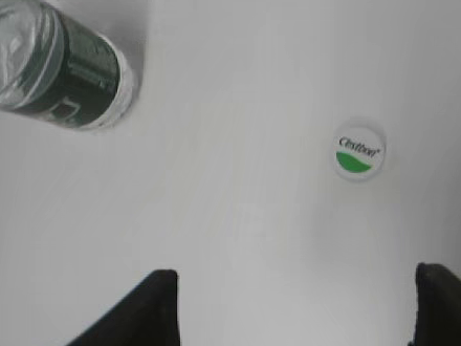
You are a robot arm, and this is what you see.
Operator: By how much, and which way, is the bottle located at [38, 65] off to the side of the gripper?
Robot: 4.2 inches to the left
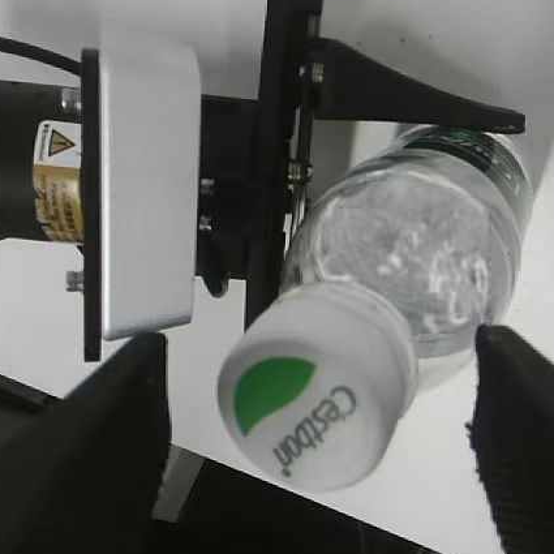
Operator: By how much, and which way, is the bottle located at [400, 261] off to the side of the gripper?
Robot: 0.7 inches to the right
